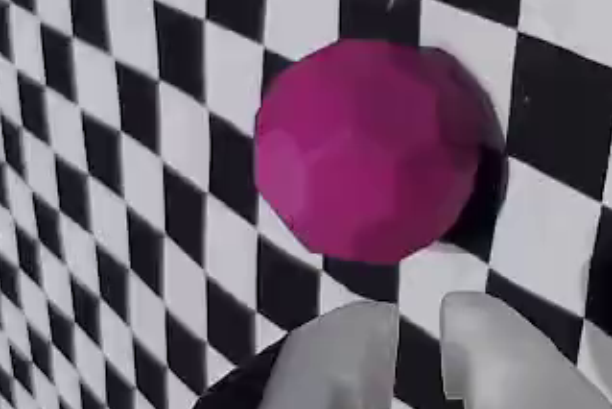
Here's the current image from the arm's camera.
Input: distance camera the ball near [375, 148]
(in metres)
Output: 0.145
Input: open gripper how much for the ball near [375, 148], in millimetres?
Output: 39
